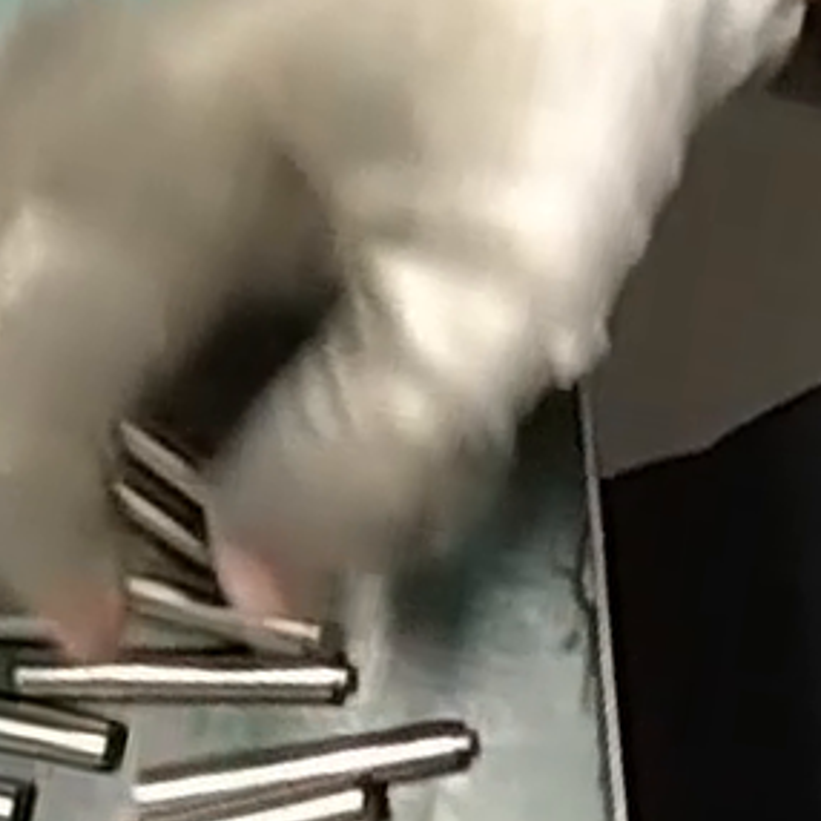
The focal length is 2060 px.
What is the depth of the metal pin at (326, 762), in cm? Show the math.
Edges: (132, 799), (478, 740)
Actual span ≈ 5.1 cm
Span in pixels = sqrt((478 - 132)^2 + (799 - 740)^2) = 351 px
Distance = focal length * actual span / span in pixels = 2060 * 5.1 / 351 = 29.9 cm
